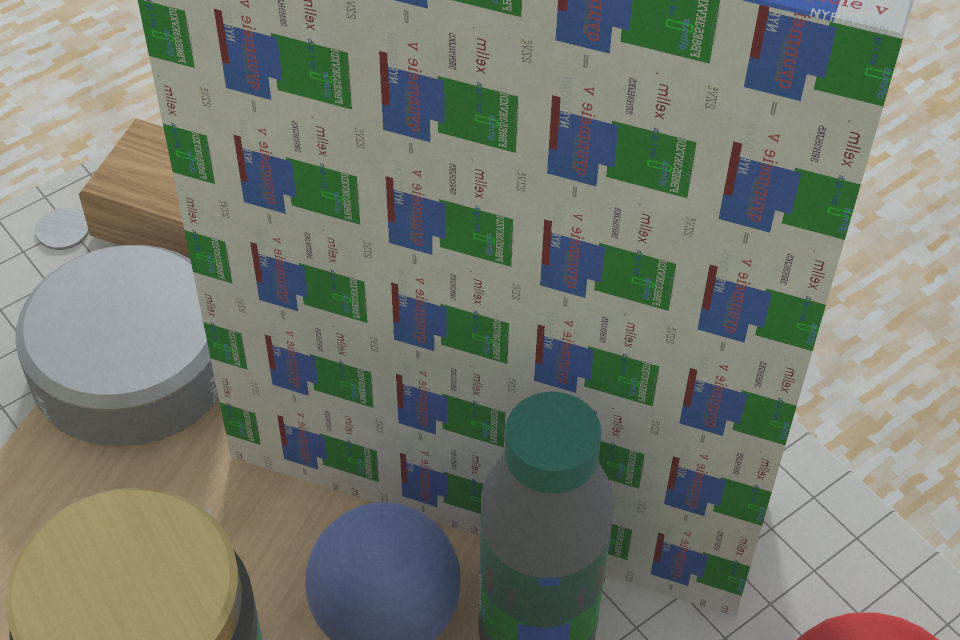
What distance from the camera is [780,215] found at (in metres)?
0.437

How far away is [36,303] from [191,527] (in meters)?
0.224

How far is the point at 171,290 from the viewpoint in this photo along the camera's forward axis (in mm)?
659

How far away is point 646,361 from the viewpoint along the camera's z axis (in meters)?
0.507

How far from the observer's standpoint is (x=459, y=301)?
517 mm

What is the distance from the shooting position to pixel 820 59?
15.43 inches

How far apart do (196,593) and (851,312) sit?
3.731 feet

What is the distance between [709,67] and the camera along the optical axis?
1.333ft

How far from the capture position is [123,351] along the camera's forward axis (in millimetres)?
639

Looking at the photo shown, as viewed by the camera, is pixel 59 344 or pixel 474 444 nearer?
pixel 474 444

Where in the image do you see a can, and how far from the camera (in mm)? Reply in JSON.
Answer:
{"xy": [118, 347], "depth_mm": 641}

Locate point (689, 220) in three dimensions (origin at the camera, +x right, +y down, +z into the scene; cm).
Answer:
(5.9, -2.8, 45.1)

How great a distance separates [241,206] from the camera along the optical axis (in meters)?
0.519

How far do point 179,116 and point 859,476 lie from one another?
3.308 ft

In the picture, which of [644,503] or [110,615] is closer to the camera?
[110,615]

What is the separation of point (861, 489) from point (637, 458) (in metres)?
0.139

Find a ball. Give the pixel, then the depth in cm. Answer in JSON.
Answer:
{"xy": [383, 576], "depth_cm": 55.7}

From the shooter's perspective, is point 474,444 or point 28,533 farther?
point 28,533

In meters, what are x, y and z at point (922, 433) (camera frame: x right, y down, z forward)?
(0.392, 0.100, 1.417)
